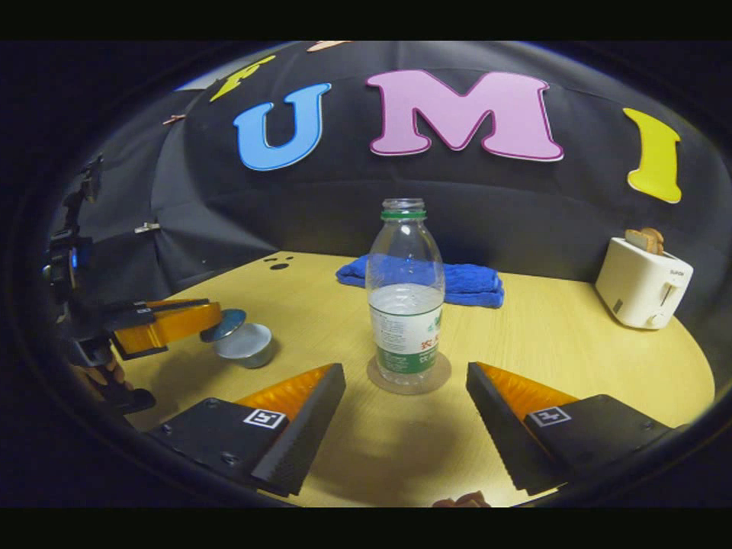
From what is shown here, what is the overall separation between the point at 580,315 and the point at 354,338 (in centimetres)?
38.7

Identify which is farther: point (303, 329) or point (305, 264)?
point (305, 264)

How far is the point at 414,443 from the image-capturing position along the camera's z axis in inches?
5.57

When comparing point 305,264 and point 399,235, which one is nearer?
point 399,235

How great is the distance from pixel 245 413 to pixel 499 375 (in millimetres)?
139

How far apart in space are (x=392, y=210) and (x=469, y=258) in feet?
1.222

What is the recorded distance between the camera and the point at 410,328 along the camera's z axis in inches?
7.16

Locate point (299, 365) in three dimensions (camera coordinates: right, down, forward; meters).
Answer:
(-0.089, 0.126, 0.260)

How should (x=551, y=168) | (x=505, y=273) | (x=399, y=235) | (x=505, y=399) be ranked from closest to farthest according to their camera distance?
(x=505, y=399)
(x=399, y=235)
(x=551, y=168)
(x=505, y=273)

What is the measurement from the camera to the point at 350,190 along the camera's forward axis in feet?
1.529

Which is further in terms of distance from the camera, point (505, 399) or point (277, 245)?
point (277, 245)

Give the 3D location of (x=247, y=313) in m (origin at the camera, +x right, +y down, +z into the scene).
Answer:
(-0.240, 0.079, 0.405)

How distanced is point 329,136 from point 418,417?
532 millimetres

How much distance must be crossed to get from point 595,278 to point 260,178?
910 mm

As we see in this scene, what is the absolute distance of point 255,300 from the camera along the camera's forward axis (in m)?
0.456

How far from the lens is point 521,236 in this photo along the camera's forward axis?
37.7 centimetres

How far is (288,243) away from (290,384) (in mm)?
626

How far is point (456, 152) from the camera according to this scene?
324mm

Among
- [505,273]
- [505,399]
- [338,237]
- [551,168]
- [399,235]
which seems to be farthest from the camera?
[338,237]

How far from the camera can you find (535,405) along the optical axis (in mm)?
65

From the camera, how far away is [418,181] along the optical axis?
39.5 centimetres

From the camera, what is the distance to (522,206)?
336 mm

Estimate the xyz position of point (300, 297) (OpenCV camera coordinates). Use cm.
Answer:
(-12.9, 4.9, 43.8)
